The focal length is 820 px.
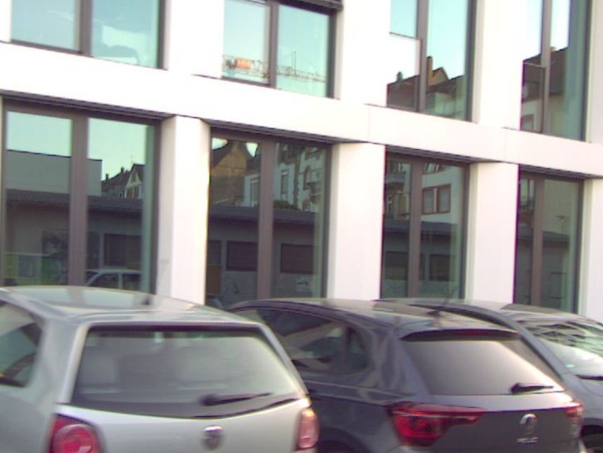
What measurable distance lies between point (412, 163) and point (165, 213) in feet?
14.5

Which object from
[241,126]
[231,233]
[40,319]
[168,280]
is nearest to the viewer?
[40,319]

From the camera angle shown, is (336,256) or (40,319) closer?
(40,319)

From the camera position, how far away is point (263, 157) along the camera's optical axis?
11.1 m

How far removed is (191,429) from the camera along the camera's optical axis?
3.56 meters

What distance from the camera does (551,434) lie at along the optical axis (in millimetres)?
5242

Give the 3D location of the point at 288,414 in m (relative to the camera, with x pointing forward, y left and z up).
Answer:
(3.89, 0.06, -0.84)

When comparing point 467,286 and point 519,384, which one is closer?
point 519,384

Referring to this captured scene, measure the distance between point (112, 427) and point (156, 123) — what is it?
717cm

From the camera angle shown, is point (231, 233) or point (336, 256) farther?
point (231, 233)

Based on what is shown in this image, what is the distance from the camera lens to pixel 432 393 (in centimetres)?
472

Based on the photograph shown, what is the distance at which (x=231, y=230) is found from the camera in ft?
96.1

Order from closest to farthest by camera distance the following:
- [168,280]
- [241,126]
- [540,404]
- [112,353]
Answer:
[112,353] < [540,404] < [168,280] < [241,126]

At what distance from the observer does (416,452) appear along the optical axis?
460 centimetres

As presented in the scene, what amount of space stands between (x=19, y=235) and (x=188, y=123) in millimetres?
16983

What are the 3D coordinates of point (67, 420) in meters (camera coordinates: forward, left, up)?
(3.28, 0.97, -0.77)

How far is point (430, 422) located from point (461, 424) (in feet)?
0.56

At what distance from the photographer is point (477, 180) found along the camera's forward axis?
13.4 metres

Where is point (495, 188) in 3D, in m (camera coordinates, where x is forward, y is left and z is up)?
(13.40, -2.81, 0.51)

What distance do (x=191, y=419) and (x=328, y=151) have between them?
844 centimetres

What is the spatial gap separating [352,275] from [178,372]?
298 inches

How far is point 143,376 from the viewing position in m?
3.59

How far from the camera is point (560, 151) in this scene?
14392 millimetres
